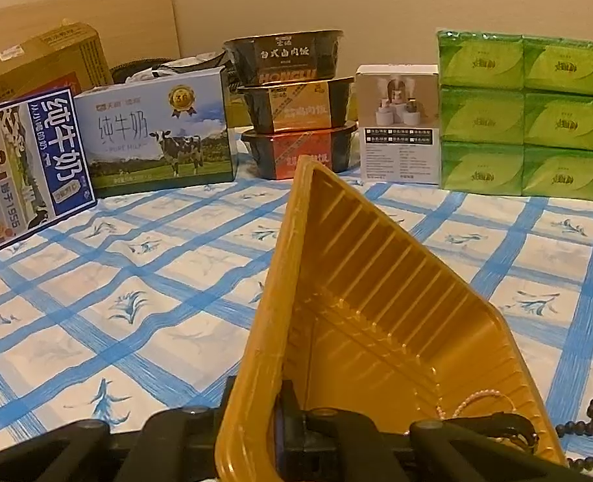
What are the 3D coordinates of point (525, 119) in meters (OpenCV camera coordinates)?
(0.345, -0.184, 0.651)

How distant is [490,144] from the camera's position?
680mm

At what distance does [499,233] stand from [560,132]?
0.22 m

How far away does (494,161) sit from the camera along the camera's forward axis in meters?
0.69

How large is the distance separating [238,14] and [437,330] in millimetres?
1572

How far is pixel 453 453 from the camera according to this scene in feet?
0.26

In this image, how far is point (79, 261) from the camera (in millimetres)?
594

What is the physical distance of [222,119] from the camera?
0.82 m

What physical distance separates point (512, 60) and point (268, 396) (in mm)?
684

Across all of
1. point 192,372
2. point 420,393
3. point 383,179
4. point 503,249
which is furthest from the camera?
point 383,179

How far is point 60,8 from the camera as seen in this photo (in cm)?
138.6

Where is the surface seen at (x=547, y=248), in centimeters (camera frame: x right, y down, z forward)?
(30.6, 0.6, 53.0)

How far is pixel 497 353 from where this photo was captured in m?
0.33

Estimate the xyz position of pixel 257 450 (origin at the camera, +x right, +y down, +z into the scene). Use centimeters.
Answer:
(-0.8, 4.5, 9.7)

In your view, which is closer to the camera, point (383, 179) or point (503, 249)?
point (503, 249)

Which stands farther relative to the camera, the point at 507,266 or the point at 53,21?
the point at 53,21

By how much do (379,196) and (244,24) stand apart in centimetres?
119.8

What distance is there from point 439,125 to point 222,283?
434 mm

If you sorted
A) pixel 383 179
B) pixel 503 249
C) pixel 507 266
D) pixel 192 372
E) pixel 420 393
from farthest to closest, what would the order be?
pixel 383 179
pixel 503 249
pixel 507 266
pixel 192 372
pixel 420 393

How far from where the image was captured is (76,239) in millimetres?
675

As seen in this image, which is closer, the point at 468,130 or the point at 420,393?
the point at 420,393

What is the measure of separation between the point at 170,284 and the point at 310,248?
244mm

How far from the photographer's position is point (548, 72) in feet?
2.03
